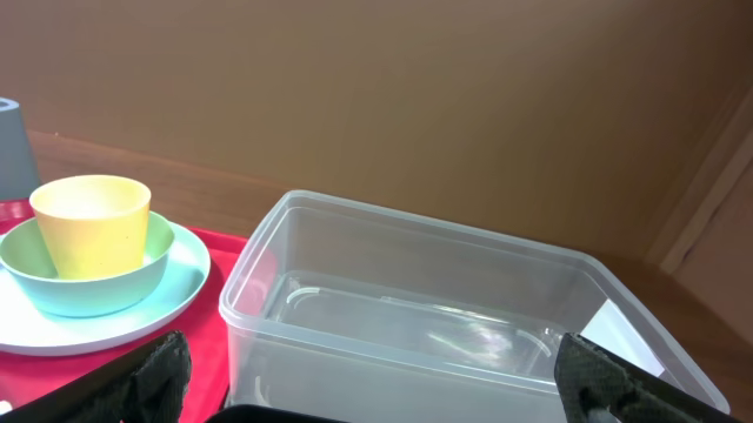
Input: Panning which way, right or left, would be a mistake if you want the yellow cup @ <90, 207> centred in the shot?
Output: right
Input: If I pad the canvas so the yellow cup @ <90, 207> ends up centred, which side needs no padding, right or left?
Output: right
